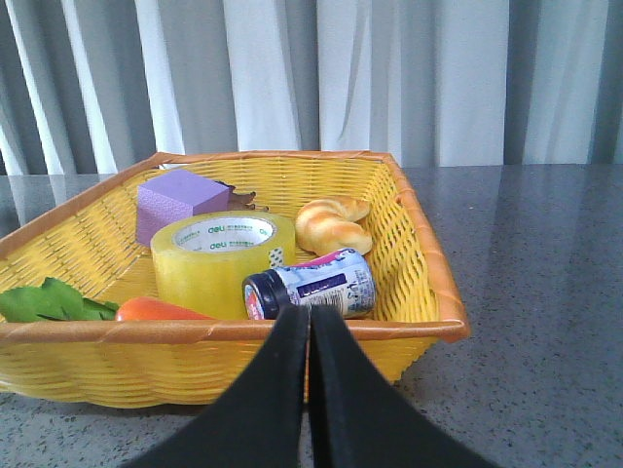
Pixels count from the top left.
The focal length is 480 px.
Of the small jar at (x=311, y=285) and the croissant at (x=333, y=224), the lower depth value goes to the small jar.
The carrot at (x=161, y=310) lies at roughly 284 millimeters from the camera.
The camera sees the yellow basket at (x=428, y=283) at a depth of 270 millimeters.
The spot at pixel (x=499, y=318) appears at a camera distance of 353 millimeters.
